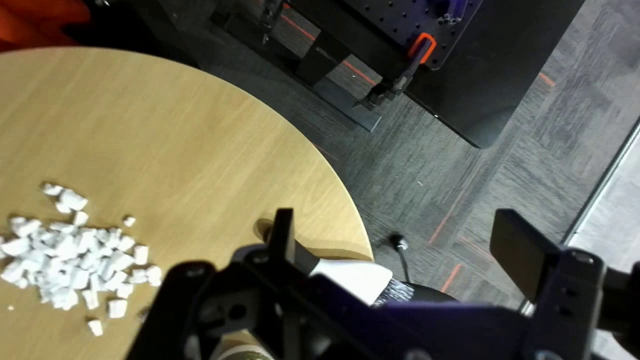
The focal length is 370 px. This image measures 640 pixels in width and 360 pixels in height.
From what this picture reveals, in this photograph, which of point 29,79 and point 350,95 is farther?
point 350,95

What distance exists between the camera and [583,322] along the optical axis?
0.081 meters

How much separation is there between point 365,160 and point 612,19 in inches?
50.06

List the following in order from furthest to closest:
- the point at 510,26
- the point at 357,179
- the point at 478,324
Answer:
the point at 357,179 > the point at 510,26 > the point at 478,324

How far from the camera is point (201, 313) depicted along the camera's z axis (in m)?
0.093

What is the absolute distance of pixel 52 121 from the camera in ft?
1.744

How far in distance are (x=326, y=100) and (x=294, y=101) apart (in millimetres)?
119

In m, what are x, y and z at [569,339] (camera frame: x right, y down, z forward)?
(0.050, 0.032, 0.074)

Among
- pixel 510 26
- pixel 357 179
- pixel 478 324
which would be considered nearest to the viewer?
pixel 478 324

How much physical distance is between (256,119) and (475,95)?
1.154ft

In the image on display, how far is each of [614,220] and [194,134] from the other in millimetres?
2037

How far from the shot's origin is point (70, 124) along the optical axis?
537mm

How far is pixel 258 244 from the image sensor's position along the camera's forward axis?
0.615m

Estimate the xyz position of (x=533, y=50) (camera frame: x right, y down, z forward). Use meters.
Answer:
(0.342, -0.213, 0.597)

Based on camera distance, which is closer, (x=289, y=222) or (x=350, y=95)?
(x=289, y=222)

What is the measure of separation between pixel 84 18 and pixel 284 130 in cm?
42.4

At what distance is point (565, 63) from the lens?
1590 mm

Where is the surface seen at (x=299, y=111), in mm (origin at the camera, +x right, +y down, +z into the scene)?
(-86, -253, 1335)

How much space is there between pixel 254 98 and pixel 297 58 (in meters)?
0.732

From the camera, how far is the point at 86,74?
0.533 meters

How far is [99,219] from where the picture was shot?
1.839 ft

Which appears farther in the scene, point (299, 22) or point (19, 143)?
point (299, 22)

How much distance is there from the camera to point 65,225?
0.547 metres
